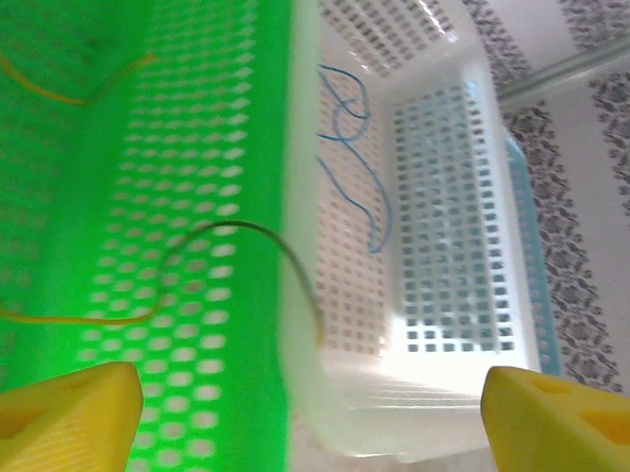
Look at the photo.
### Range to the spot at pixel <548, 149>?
Relative to the camera, the spot at pixel <548, 149> sits at a depth of 71.0 centimeters.

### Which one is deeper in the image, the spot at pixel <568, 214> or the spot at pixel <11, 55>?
Seen from the camera, of the spot at pixel <11, 55> and the spot at pixel <568, 214> the further one is the spot at pixel <568, 214>.

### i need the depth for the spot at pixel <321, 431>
The depth of the spot at pixel <321, 431> is 11.9 centimeters.

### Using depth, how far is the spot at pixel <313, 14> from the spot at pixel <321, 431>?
The distance from the spot at pixel <313, 14> to the spot at pixel <321, 431> is 15.0 centimeters.

